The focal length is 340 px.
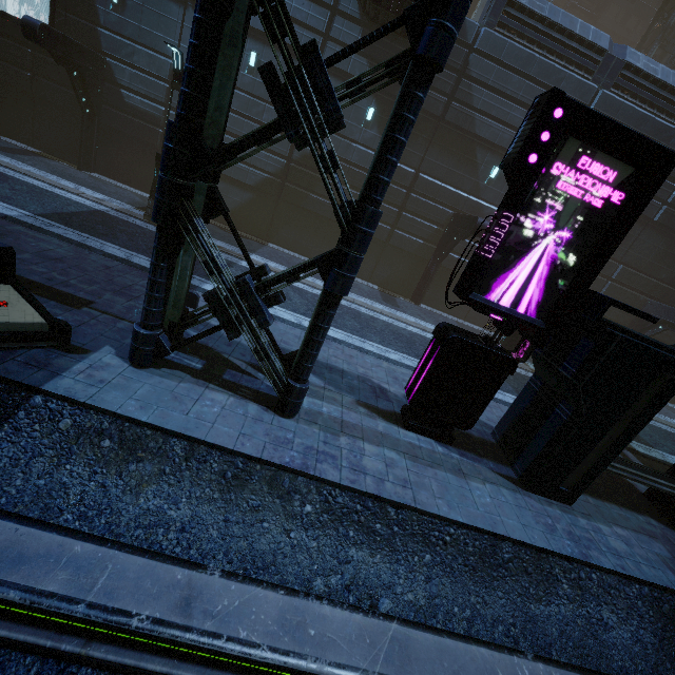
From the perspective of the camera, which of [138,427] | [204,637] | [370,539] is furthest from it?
[370,539]

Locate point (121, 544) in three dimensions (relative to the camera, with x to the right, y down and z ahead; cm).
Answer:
(-231, 222, 361)

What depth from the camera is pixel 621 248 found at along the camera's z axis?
17.8 metres

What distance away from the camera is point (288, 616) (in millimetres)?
3609

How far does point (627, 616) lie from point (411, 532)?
404cm

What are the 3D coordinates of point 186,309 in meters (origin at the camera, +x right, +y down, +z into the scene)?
(-2.91, -0.54, 6.48)

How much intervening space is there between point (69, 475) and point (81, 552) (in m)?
1.38

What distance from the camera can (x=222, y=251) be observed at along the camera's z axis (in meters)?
13.3

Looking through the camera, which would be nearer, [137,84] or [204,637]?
[204,637]

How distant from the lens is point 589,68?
49.4ft

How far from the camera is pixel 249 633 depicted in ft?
11.0

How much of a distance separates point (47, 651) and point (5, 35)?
2318 cm

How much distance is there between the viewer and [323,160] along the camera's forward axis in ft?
14.4

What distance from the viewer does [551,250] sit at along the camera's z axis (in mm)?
5715

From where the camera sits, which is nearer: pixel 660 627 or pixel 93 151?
pixel 660 627

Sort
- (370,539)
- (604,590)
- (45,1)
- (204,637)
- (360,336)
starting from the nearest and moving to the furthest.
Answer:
(204,637), (370,539), (604,590), (360,336), (45,1)

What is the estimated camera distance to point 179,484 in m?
4.67

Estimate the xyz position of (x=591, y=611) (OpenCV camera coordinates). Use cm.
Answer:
(413, 445, 549)

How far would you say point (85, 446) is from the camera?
455 cm

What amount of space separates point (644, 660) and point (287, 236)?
18074 millimetres

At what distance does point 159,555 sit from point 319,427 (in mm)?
2938

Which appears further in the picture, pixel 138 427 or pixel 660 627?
pixel 660 627

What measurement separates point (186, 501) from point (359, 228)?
4.42m
